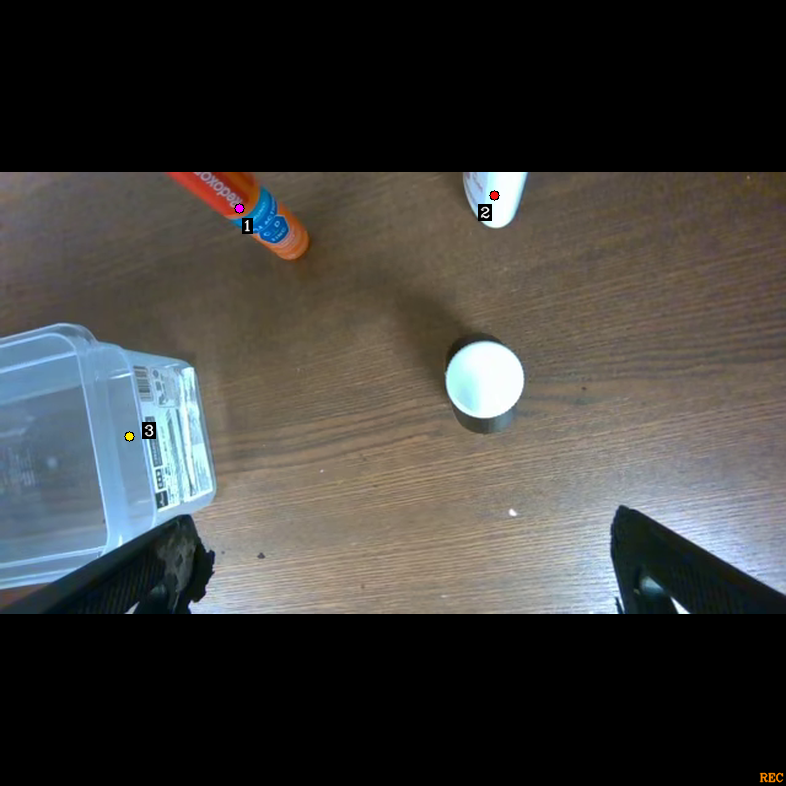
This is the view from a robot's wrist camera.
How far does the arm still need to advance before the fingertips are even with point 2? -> ~17.1 cm
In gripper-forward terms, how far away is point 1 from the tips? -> ~16.0 cm
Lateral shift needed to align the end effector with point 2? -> 5.6 cm right
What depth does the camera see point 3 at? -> ~21.9 cm
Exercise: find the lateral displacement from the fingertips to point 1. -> 8.0 cm left
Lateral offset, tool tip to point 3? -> 14.5 cm left
